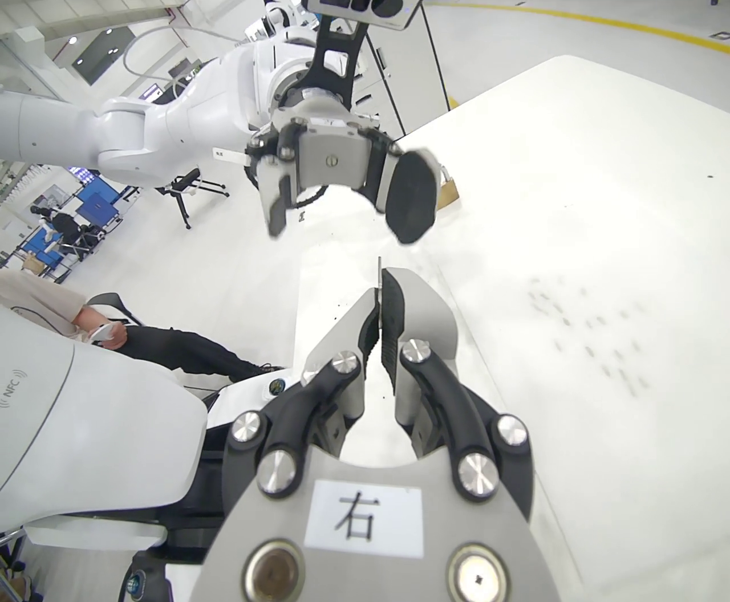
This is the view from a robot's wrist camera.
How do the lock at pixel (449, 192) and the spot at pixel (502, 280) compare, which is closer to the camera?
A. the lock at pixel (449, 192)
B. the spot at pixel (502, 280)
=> B
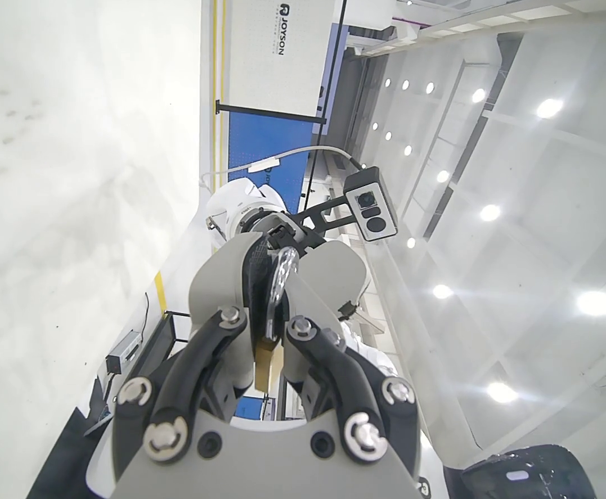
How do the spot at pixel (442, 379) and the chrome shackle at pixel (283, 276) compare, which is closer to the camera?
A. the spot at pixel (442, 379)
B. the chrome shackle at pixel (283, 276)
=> B
